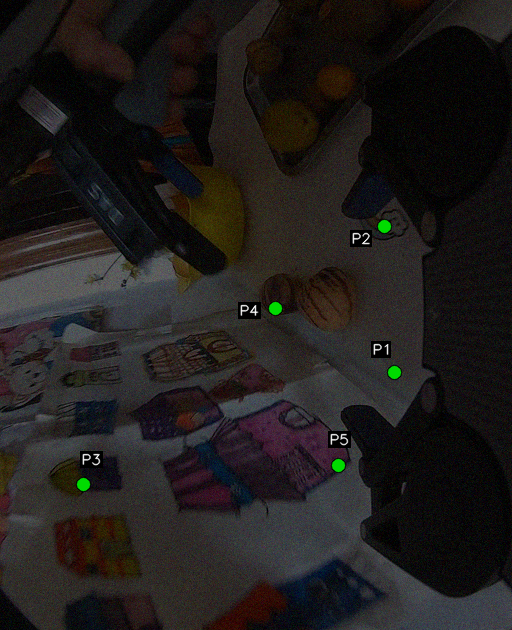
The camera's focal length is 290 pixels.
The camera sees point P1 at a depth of twenty-two centimetres.
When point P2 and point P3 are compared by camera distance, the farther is point P2.
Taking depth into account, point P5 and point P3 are sixteen centimetres apart.
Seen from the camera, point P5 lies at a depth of sixteen centimetres.
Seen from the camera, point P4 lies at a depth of thirty-one centimetres.
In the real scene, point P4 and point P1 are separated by fourteen centimetres, point to point.
